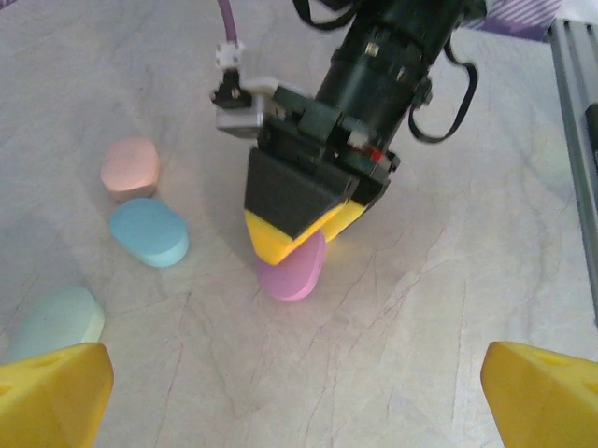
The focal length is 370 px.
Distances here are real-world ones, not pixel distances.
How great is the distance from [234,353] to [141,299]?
7.8 cm

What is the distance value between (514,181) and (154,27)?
0.46 meters

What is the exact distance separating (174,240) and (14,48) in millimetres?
377

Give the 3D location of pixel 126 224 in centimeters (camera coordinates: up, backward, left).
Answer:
(0.1, -26.1, 11.9)

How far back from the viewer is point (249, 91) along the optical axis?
244 millimetres

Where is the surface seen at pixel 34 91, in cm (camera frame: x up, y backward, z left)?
(14.1, -38.5, 27.5)

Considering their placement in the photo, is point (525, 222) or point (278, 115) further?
point (525, 222)

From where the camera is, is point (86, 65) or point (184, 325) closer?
point (184, 325)

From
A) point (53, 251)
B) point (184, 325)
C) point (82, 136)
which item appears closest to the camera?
point (184, 325)

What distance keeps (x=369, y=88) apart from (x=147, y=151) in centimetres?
19.4

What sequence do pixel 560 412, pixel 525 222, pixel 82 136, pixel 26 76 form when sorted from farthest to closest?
1. pixel 26 76
2. pixel 82 136
3. pixel 525 222
4. pixel 560 412

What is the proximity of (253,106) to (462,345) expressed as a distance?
21.3 cm

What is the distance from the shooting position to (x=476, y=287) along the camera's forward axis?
27.0 cm

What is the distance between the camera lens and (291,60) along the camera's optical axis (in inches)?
17.24

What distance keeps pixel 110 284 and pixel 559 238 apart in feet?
1.16

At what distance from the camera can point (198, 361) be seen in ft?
0.76

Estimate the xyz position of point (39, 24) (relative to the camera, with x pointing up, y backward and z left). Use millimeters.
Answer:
(257, -465, 325)

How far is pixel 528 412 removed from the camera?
0.07m

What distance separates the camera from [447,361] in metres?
0.24

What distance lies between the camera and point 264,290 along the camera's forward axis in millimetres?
263

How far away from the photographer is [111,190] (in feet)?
0.94

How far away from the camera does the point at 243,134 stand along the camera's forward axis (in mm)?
273

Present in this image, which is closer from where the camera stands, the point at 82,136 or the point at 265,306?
the point at 265,306
